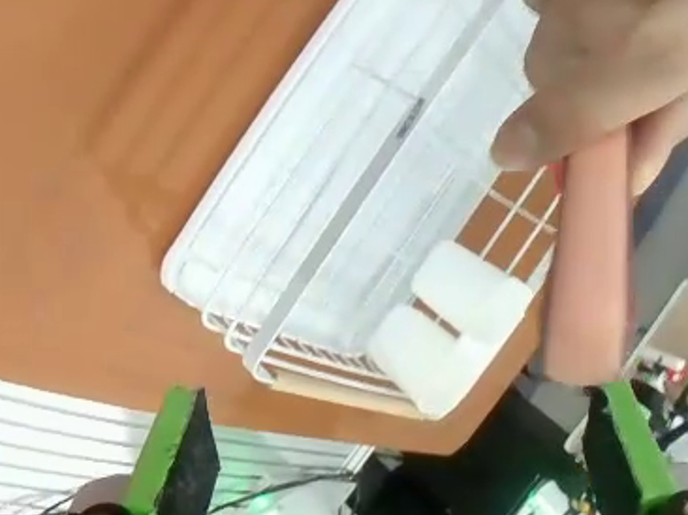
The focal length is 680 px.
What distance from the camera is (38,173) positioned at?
17.34 inches

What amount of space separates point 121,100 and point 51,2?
89 mm

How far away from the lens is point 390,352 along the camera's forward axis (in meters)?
0.690

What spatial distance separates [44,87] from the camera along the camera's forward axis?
1.349 feet

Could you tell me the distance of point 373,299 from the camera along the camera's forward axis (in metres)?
0.751

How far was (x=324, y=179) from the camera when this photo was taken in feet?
2.005

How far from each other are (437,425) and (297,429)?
0.309 m

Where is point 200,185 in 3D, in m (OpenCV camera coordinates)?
(-0.115, -0.057, 0.533)

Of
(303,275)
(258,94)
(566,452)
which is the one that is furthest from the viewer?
(566,452)

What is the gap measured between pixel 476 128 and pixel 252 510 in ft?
2.141

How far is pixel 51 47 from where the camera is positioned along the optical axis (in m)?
0.400

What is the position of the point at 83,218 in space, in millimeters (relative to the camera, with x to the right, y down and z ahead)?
(-194, -26, 482)

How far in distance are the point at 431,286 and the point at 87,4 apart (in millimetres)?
428

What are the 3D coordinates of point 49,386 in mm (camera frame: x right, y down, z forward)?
(-251, 112, 539)

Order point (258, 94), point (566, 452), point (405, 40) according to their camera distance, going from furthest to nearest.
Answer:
point (566, 452)
point (405, 40)
point (258, 94)

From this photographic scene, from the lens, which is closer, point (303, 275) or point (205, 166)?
point (303, 275)

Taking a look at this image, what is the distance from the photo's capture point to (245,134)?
1.746ft

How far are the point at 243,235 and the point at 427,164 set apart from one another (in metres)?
0.214

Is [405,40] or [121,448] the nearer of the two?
[405,40]

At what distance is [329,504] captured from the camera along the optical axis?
107.0cm

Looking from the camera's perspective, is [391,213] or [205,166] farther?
[391,213]

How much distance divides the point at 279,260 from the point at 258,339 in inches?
6.63

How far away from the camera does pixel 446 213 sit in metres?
0.755
